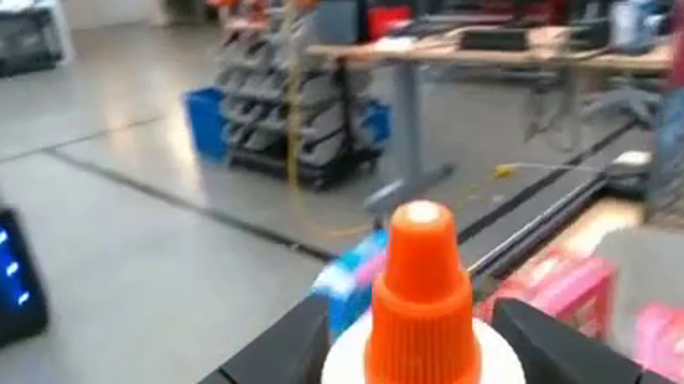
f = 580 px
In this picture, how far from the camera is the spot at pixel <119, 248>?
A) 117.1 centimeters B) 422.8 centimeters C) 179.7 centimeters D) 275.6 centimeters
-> D
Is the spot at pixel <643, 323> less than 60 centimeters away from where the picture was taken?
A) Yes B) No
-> A
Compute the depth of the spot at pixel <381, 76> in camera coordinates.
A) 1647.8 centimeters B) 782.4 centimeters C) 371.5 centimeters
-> C
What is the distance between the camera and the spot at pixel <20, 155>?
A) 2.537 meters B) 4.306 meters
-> B
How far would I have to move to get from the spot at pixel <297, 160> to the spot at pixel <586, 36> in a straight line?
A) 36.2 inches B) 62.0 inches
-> B
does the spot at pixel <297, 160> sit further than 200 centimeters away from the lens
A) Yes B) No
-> A
